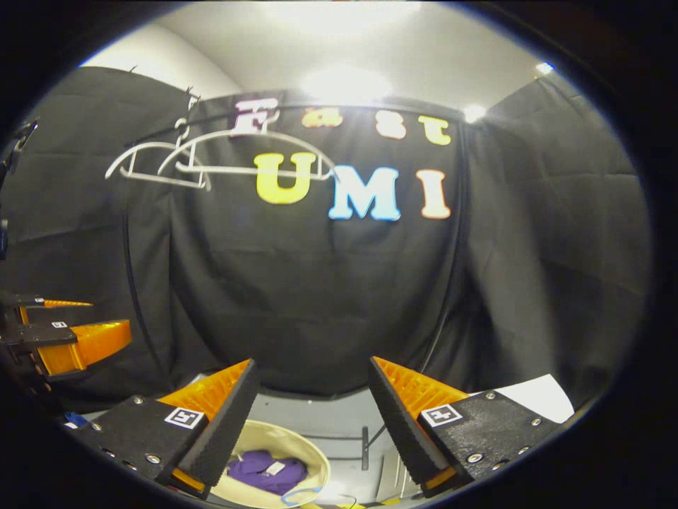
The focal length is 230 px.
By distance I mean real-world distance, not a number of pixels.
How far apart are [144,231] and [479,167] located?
5.796 feet

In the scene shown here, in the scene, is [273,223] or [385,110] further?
[273,223]

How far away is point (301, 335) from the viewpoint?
3.550ft

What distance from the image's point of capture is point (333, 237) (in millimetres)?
1075

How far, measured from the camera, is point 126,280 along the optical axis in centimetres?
66.4

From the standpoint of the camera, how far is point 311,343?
1.087m

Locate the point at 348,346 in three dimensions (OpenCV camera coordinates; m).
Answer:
(0.061, 0.547, 1.101)

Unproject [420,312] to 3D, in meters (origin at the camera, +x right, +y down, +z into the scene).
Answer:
(0.463, 0.362, 1.171)

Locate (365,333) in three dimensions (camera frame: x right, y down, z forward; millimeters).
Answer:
(146, 461, 1108)

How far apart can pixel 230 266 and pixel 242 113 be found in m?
0.868

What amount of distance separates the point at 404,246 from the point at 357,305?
15.84 inches

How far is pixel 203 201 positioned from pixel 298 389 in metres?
1.314

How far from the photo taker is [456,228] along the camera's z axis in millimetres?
1103

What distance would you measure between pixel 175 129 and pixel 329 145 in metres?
0.836

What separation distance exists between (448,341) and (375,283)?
0.593m

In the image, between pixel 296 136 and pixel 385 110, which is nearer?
pixel 385 110

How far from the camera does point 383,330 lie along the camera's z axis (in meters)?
1.125

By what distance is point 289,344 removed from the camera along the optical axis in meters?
1.081

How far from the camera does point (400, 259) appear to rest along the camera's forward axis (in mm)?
1101

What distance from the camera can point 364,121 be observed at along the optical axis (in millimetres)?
1063
